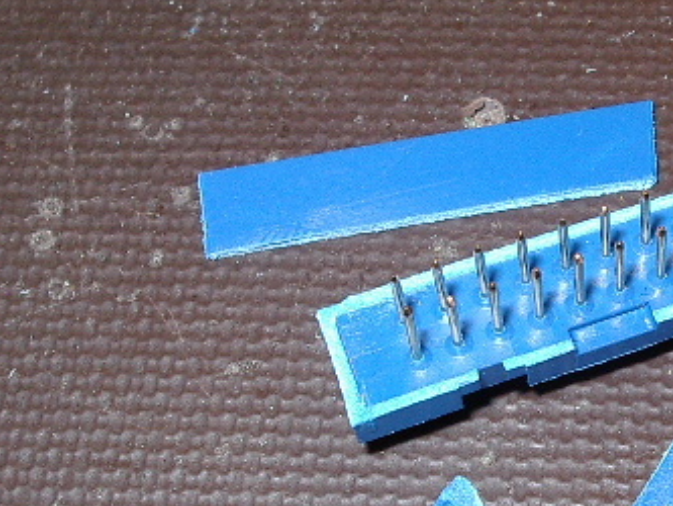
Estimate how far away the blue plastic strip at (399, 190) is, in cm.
12.5
